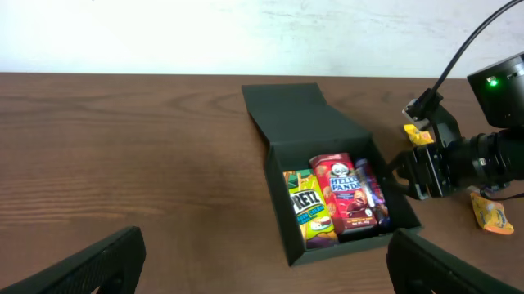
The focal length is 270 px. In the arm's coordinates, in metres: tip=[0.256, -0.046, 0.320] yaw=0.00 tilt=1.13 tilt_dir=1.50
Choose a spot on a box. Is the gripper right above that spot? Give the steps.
Box: at (306, 131)
Spot straight below the gripper: below the picture
Error right in the picture ~ 0.120 m
Error up in the picture ~ 0.301 m
Picture right, in the arm's axes = (cos(yaw), sin(yaw)) = (cos(0.00), sin(0.00)) = (1.000, 0.000)
Picture up, in the arm's axes = (-sin(yaw), cos(yaw)) = (0.000, 1.000)
Move = error right * picture right + error up * picture up = 0.120 * (1.000, 0.000) + 0.301 * (0.000, 1.000) = (0.120, 0.301) m
Target = tip + move = (0.256, -0.046) + (0.120, 0.301) = (0.376, 0.255) m
Length of the move = sqrt(0.120**2 + 0.301**2) = 0.324 m
Lined up (within 0.02 m)? 0.324 >= 0.02, so no
